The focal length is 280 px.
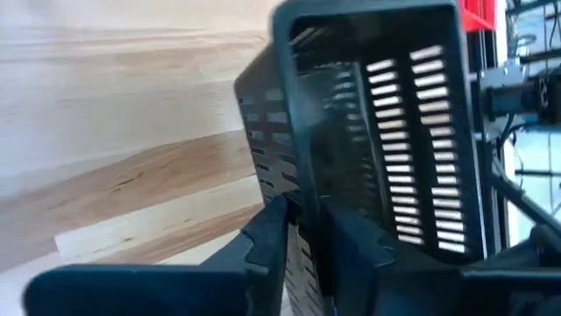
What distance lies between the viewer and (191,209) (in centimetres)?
24.0

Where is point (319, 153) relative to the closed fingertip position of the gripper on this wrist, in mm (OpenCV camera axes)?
(13, -24, 66)

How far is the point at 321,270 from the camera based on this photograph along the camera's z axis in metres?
0.092

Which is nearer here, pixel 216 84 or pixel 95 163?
pixel 95 163

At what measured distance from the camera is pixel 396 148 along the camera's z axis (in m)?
0.180

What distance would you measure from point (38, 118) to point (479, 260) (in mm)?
280

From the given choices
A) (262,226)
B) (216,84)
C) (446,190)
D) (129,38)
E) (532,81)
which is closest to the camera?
(262,226)

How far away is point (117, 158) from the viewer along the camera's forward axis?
8.18 inches

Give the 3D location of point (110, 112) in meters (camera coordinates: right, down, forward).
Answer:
(-0.125, -0.035, 0.204)

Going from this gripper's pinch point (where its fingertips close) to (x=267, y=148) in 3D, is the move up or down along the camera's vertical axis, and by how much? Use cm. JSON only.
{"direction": "up", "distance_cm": 2.4}

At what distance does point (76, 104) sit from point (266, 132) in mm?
160

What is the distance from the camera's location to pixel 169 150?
0.228 metres

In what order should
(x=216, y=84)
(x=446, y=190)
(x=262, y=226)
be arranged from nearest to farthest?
(x=262, y=226) → (x=446, y=190) → (x=216, y=84)

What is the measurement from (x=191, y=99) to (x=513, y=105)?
53.4 centimetres

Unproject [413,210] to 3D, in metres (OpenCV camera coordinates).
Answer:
(0.083, 0.031, 0.179)

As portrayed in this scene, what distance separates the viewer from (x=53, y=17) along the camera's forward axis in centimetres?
18.4

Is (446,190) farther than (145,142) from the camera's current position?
No

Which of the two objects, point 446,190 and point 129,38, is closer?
point 446,190

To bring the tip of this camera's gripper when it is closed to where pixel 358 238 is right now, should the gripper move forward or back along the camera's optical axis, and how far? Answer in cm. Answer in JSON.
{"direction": "back", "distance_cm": 3.9}

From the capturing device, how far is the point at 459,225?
160 mm

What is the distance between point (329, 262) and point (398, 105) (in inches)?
4.67

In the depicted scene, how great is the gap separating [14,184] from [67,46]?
9.6 centimetres

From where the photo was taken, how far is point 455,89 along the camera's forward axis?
0.473 ft

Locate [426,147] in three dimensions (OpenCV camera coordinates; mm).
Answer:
(85, -8, 166)

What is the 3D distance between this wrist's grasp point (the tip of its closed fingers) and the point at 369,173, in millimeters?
93

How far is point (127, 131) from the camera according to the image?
0.691ft

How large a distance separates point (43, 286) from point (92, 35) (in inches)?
8.61
